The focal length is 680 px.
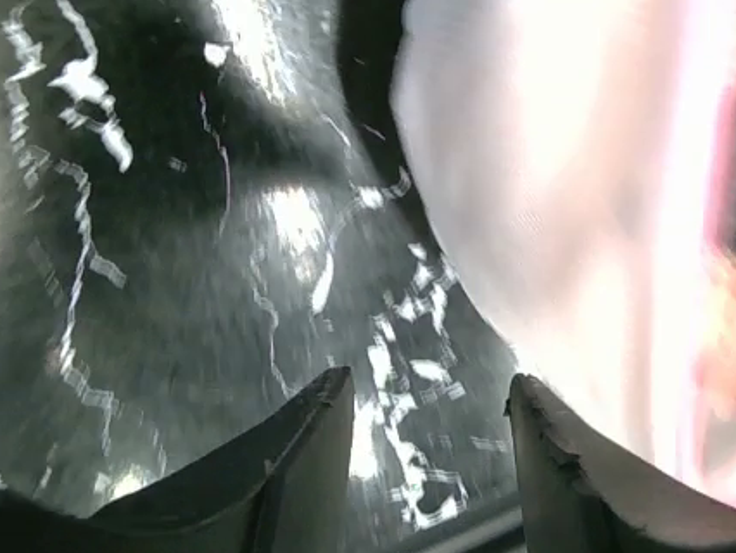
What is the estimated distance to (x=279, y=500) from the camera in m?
0.09

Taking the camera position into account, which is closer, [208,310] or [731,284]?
[731,284]

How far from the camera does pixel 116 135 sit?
0.563ft

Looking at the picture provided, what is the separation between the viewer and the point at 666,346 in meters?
0.14

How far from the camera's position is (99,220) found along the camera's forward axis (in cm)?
17.9

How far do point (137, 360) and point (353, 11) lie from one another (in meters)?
0.11

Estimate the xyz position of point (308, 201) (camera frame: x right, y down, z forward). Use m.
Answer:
(-0.016, -0.021, 0.196)

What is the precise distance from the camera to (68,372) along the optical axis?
0.637 ft

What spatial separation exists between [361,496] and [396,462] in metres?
0.02

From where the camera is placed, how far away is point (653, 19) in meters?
0.14

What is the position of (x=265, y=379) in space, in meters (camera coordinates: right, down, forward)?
(-0.032, 0.033, 0.217)

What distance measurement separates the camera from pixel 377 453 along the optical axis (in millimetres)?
249

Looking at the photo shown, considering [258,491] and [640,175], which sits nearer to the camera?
[258,491]

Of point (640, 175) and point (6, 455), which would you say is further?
point (6, 455)

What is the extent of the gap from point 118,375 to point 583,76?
0.488 feet

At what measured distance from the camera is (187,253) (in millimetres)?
191

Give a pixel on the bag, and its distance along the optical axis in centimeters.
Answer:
[579,152], 14.8 centimeters

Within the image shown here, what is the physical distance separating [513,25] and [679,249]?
0.200ft
